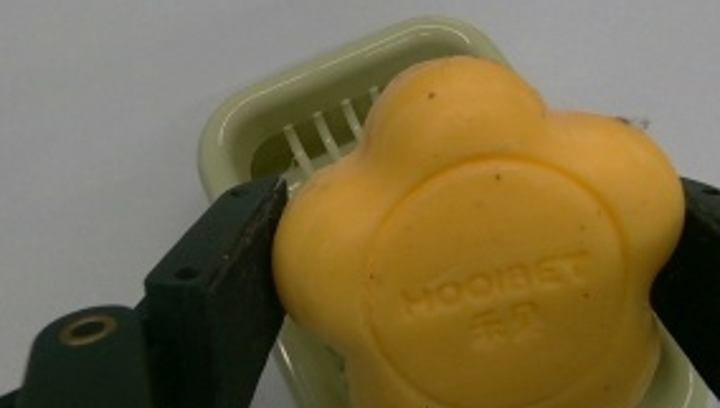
Compute the depth of the pale green slatted soap dish at (290, 125) in camera coordinates.
A. 0.265 meters B. 0.151 meters
B
Not the pixel distance, the real one: how far is the orange flower-shaped soap at (480, 267) from the pale green slatted soap dish at (290, 125)?
A. 0.091 meters B. 0.043 meters
A
Is the surface at (308, 173) farther from the camera than the surface at (290, 16), or is it the other way around?
A. the surface at (308, 173) B. the surface at (290, 16)
B
How far is the surface at (41, 201) from me, looking through this camera?
A. 0.488 meters B. 0.171 meters C. 0.289 meters
B
Distance between the surface at (609, 206) and the surface at (308, 173) please
A. 0.045 meters B. 0.066 meters C. 0.096 meters
C
Say which is nearer to the lens: the orange flower-shaped soap at (480, 267) or the surface at (186, 100).
A. the orange flower-shaped soap at (480, 267) B. the surface at (186, 100)
A
Give me the depth of the surface at (609, 206).
A. 0.042 meters B. 0.070 meters
B
